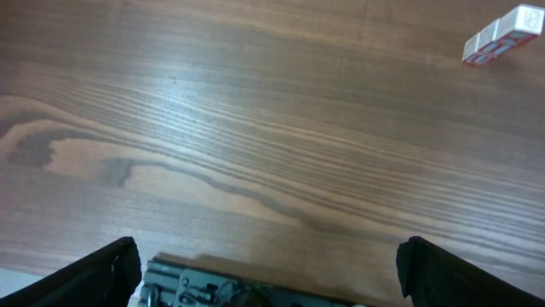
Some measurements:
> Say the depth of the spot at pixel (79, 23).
roughly 43.0 centimeters
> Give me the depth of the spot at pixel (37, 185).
roughly 40.6 centimeters
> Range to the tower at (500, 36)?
roughly 33.8 centimeters
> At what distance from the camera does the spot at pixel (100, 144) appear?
roughly 40.8 centimeters
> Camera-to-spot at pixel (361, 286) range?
roughly 37.6 centimeters
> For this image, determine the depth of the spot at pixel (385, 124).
roughly 39.6 centimeters
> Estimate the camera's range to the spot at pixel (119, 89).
roughly 41.6 centimeters
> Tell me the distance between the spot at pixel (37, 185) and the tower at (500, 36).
roughly 66.3 centimeters
